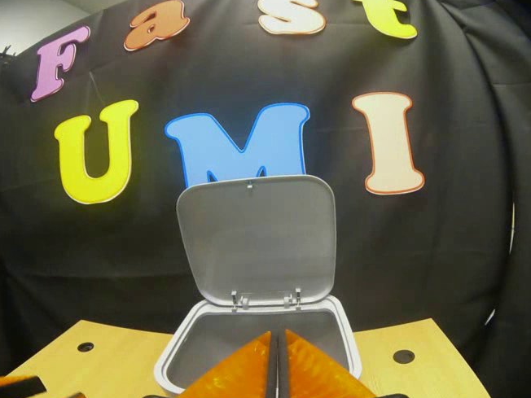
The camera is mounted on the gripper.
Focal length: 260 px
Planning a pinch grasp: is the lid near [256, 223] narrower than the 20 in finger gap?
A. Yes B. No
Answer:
A
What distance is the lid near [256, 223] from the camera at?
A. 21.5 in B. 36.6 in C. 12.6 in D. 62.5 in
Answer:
C
